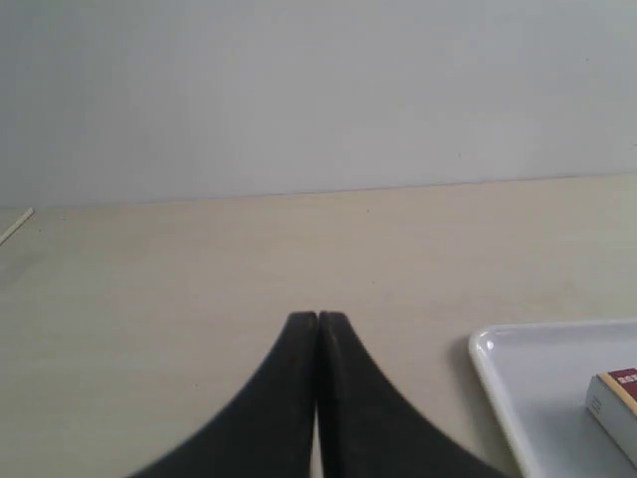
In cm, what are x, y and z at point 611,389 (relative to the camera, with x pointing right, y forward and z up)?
(18.2, 30.5, -10.7)

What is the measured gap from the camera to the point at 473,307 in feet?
1.447

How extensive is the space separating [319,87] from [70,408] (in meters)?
0.432

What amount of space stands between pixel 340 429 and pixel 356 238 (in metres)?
0.495

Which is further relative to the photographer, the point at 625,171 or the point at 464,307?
the point at 625,171

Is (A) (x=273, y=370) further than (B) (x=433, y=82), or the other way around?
(B) (x=433, y=82)

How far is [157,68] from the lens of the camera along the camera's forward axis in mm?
589

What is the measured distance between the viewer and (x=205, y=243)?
0.573m

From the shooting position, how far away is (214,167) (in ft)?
2.158

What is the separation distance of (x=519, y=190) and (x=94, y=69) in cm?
55.5

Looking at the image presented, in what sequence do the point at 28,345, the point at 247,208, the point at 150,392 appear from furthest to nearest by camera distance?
the point at 247,208, the point at 28,345, the point at 150,392

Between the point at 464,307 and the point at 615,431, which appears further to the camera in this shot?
the point at 464,307

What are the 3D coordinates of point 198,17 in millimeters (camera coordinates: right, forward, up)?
(-135, 563, 228)

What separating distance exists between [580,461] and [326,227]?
0.353 m

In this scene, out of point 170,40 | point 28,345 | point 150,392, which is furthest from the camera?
point 170,40

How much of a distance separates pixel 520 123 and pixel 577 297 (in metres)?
0.283

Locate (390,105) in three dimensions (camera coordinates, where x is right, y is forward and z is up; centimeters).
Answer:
(9.5, 62.7, 14.3)

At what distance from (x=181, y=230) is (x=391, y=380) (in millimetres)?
341

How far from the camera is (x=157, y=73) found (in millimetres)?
592

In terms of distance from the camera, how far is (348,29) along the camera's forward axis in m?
0.578

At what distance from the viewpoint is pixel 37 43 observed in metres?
0.569

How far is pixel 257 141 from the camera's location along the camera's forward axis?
0.642 meters

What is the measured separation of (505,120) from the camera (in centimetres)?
64.5
